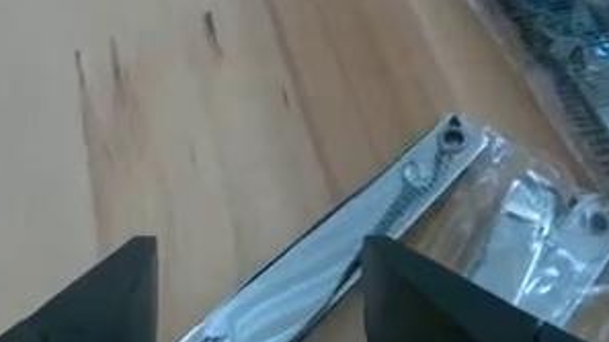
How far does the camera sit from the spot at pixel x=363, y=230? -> 141mm
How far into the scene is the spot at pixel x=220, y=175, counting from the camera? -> 154mm
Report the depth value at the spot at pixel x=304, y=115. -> 159mm
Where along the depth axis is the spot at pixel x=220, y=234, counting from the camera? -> 148mm
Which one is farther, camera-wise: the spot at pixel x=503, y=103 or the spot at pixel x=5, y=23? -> The spot at pixel x=5, y=23
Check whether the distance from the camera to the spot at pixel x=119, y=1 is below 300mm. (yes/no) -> Yes
